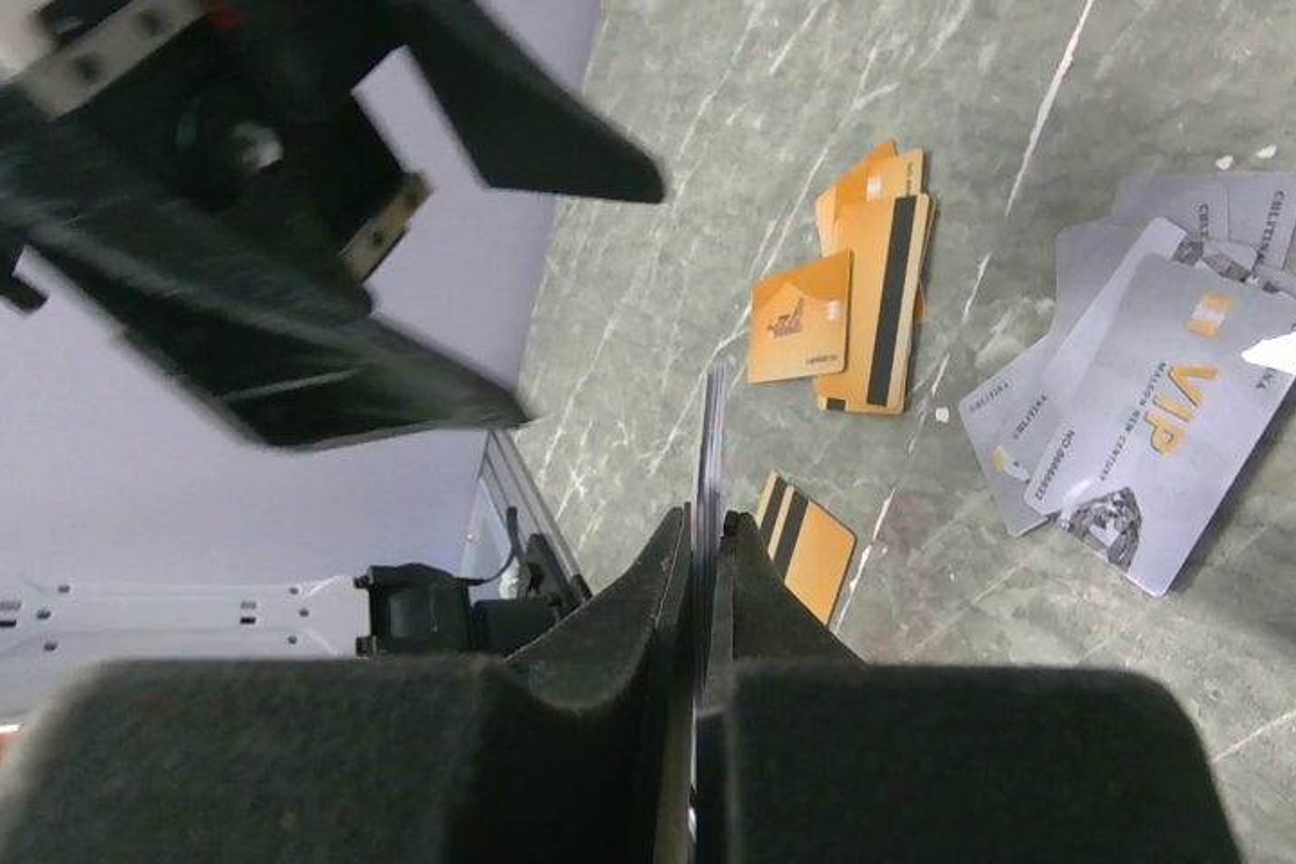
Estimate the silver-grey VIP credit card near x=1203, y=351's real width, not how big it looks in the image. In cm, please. Around 5.0 cm.
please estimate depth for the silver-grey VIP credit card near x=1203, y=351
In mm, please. Around 212 mm.
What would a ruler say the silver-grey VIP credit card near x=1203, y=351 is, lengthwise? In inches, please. Around 3.3 in.
